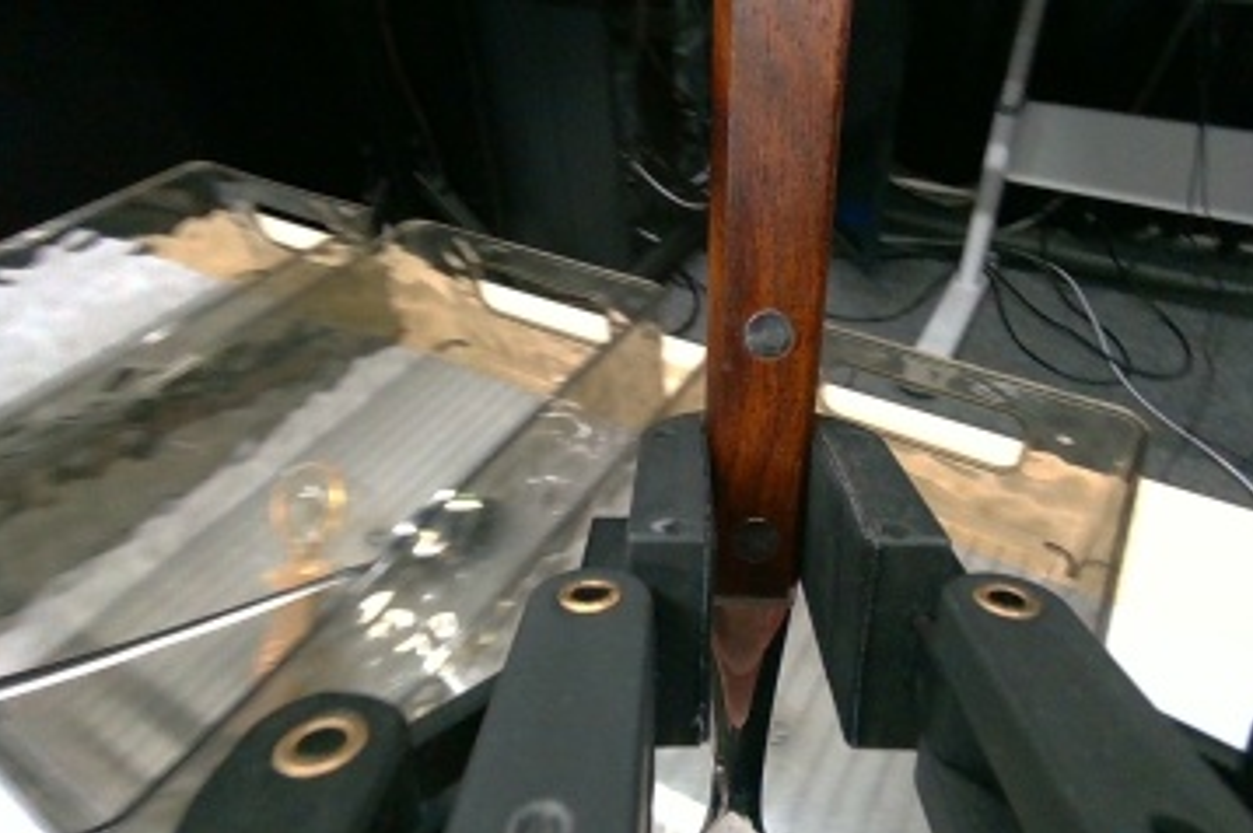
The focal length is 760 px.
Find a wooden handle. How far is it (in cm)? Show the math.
Location: (778, 36)
Edge pixels: (712, 297), (824, 300)
Size in pixels = √((824 − 712)² + (300 − 297)²) = 112 px
Real size ≈ 1.2 cm
Distance = focal length × real size / size in pixels = 760 × 1.2 / 112 = 8.1 cm
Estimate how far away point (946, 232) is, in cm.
171.7
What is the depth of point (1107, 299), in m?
1.56
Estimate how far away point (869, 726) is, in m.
0.08
